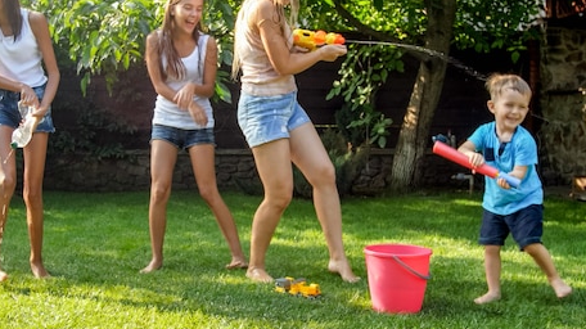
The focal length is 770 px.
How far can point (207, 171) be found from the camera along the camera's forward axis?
390cm

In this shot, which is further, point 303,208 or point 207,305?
point 303,208

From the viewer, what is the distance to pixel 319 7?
7.11 meters

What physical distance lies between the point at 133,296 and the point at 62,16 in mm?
2639

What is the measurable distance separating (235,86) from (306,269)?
16.6ft

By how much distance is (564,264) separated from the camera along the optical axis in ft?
13.9

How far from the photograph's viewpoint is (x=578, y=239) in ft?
17.3

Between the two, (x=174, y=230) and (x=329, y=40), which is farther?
(x=174, y=230)

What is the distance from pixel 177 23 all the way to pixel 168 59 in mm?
184

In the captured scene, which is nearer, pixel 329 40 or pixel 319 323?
pixel 319 323

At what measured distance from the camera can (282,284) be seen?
3.33m

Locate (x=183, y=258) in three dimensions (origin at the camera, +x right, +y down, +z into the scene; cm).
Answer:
(-60, 51, 416)

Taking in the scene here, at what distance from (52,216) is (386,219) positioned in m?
2.70

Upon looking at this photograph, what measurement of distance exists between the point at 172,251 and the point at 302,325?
1840mm

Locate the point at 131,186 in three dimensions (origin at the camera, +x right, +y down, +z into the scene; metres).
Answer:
(-1.83, 0.26, 8.67)

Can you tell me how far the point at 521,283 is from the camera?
143 inches

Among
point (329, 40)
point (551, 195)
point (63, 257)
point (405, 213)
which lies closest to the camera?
point (329, 40)

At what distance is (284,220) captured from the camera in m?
6.00

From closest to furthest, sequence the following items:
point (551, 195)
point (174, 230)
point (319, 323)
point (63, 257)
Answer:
point (319, 323)
point (63, 257)
point (174, 230)
point (551, 195)

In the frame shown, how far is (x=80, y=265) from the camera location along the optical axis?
153 inches

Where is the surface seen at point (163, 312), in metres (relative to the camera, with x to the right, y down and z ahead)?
(-0.48, 0.55, 2.86)

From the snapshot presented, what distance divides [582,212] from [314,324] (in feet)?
15.7

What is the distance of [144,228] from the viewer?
5.52 m
